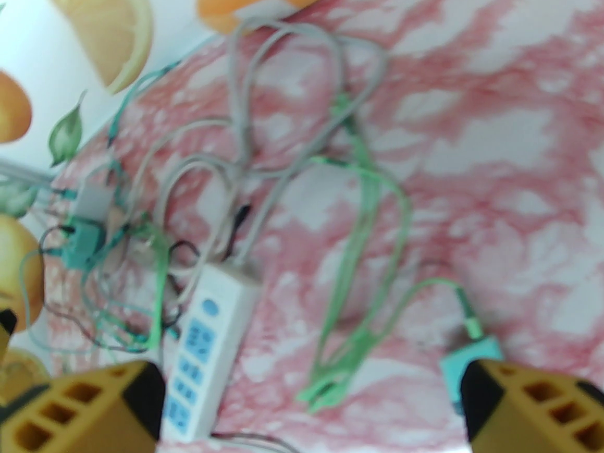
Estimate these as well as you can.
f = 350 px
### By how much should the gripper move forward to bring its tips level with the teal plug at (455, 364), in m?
about 0.071 m

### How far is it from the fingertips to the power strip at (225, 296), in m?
about 0.202 m

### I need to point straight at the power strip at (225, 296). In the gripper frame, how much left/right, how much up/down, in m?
left: 0.074 m and down: 0.099 m

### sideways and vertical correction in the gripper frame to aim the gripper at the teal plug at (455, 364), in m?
right: 0.087 m and down: 0.084 m

